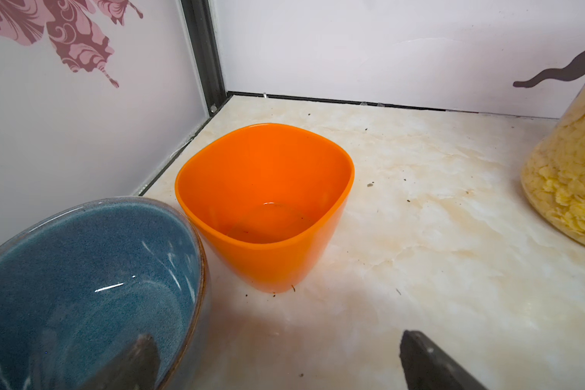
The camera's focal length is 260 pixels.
The forward offset of the jar @ 575,202 from the gripper's fingertips along the gripper's axis is 113 mm.
For alignment with the jar @ 575,202, the direction of travel is right.
